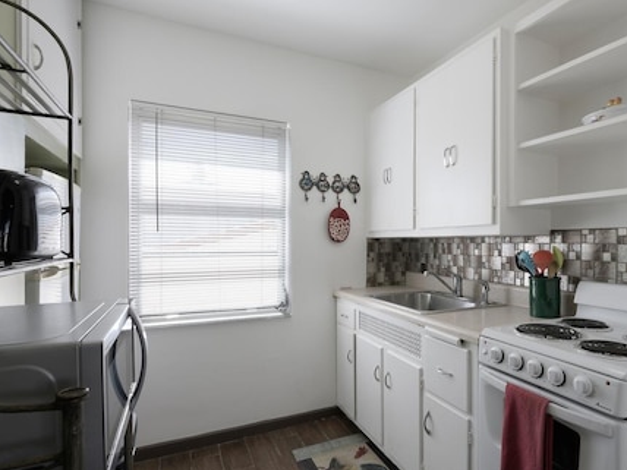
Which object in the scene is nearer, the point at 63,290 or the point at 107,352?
the point at 107,352

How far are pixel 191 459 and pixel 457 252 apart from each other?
6.89 feet

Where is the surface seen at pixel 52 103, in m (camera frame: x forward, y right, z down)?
(1.23, -0.74, -0.38)

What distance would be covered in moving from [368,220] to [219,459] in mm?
1832

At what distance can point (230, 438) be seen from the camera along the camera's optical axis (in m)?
2.53

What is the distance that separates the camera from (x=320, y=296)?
2.78m

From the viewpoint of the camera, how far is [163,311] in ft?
8.12

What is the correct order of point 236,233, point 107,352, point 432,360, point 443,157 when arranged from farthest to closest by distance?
1. point 236,233
2. point 443,157
3. point 432,360
4. point 107,352

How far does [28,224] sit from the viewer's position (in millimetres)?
896

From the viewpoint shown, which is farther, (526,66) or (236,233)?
(236,233)

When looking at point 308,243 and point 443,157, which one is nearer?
point 443,157

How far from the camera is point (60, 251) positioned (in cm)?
120

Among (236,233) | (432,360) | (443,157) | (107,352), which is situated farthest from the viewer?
(236,233)

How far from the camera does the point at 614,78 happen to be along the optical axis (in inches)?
59.9

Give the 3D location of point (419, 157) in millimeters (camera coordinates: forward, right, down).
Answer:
(2302, 671, -477)

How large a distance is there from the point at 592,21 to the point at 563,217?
894mm

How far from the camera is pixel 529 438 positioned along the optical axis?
1154 mm

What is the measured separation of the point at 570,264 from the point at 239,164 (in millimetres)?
2043

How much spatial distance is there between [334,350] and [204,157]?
5.29 feet

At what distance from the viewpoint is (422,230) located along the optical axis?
2283 mm

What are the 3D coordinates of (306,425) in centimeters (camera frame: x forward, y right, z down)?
(267, -2, 133)

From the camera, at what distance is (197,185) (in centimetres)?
254

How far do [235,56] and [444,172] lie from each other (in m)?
1.56
